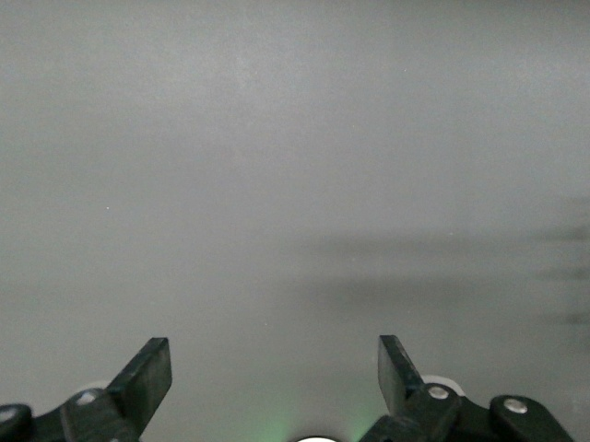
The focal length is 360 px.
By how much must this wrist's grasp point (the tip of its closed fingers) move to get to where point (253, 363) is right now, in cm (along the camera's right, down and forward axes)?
(-6.7, 18.0, 46.0)

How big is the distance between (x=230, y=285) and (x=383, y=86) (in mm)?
391

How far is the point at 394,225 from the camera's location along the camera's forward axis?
563mm

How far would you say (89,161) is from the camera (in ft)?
1.807

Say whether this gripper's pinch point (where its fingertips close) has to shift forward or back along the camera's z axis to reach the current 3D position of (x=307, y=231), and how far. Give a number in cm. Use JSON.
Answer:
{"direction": "forward", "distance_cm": 40.4}

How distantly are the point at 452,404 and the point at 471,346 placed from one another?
58.9 centimetres

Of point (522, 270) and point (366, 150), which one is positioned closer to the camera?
point (366, 150)

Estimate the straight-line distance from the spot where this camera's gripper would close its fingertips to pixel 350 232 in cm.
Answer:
41.7

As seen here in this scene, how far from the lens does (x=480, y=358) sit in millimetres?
611

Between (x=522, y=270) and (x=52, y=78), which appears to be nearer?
(x=52, y=78)

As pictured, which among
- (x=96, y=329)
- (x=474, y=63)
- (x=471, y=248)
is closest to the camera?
(x=474, y=63)

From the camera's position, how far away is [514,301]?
58.7cm

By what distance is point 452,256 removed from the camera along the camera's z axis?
0.572 m

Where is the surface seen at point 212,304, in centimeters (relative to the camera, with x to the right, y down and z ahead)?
(-14.4, 13.4, 60.1)

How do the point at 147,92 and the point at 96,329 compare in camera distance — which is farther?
the point at 96,329

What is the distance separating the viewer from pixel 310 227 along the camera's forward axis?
56.7 cm

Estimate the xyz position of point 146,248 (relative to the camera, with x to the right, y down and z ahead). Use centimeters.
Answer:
(-24.7, 3.8, 58.1)

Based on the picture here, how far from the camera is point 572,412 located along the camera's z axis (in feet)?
2.069

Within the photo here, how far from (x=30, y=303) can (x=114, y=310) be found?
14.6 cm

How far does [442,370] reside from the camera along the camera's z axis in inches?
24.34

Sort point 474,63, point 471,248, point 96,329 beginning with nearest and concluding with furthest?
point 474,63 → point 471,248 → point 96,329

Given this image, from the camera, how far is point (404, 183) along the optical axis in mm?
548

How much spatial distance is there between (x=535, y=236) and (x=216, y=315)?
1.752 ft

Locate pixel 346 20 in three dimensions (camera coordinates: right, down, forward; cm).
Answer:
(6.8, -28.7, 49.8)

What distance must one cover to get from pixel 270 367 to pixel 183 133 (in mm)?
417

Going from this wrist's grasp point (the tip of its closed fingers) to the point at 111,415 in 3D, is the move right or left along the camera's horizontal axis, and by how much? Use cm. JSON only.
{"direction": "left", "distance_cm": 4.0}

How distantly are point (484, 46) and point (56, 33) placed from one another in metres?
0.612
